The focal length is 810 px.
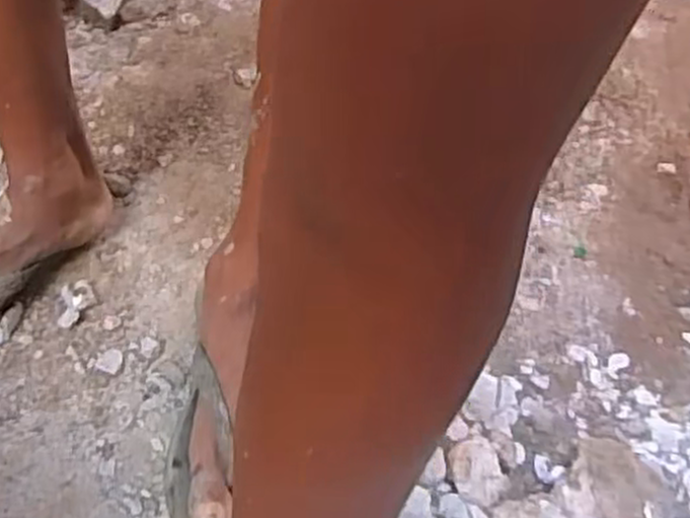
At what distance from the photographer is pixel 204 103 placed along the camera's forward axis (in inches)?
36.82

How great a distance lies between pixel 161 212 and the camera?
0.806m

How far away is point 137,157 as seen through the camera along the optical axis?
0.856 meters

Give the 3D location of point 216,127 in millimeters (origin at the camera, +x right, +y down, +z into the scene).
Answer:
(-153, -153, 917)

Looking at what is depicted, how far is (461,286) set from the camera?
0.737 feet

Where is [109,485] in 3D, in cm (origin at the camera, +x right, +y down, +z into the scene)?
(-18.1, 17.0, 59.9)

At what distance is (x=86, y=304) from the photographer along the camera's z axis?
0.701 meters

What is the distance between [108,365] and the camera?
2.222 feet

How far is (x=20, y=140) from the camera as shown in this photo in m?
0.594

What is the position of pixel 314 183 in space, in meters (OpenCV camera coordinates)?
(-0.011, -0.022, 0.238)

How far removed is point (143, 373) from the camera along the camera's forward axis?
0.679 m

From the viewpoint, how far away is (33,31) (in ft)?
1.765
